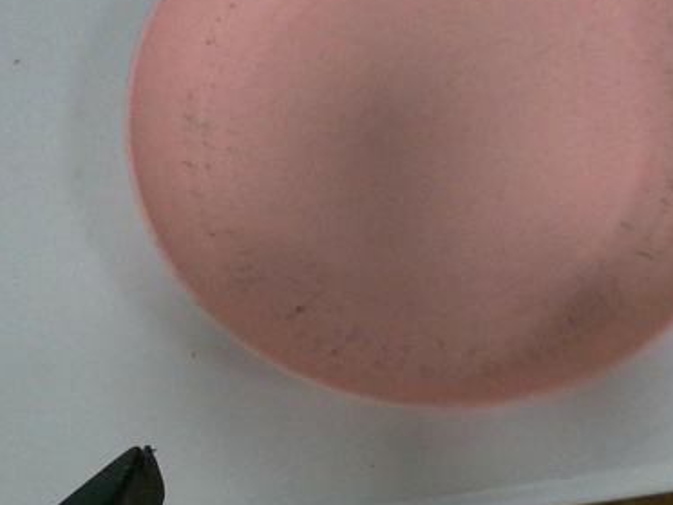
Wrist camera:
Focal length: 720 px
Input: How far does the pink plate seen at [447, 120] sit to either side of the jaws in inches?
Output: 0.8in to the right.
Input: From the tips of the fingers, how far forward along the approach axis is the pink plate seen at [447, 120] in inches?
Output: The pink plate seen at [447, 120] is 7.7in ahead.
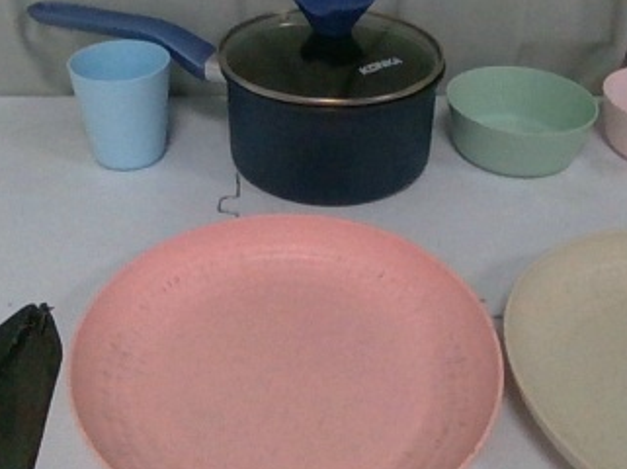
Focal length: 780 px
Input: How far does the pink plate seen at [286, 374] sit to either side of the jaws in inches?
Output: 0.4in to the left.
Input: From the tips of the fingers, how far forward along the approach axis is the pink plate seen at [286, 374] in inches?
Output: The pink plate seen at [286, 374] is 9.3in ahead.
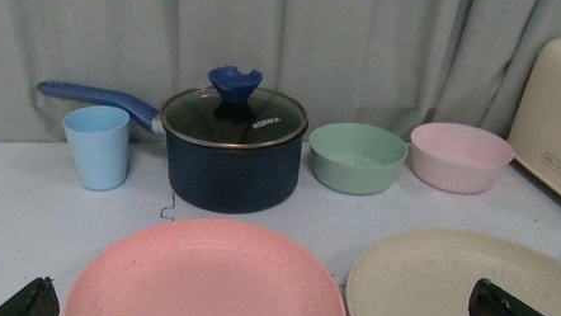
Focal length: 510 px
Input: How far does the beige plate seen at [448, 309] sit to either side of the jaws in inches?
Output: 8.0in to the right.
Input: From the tips of the fingers, how far forward along the approach axis is the beige plate seen at [448, 309] in inches?
Output: The beige plate seen at [448, 309] is 9.6in ahead.
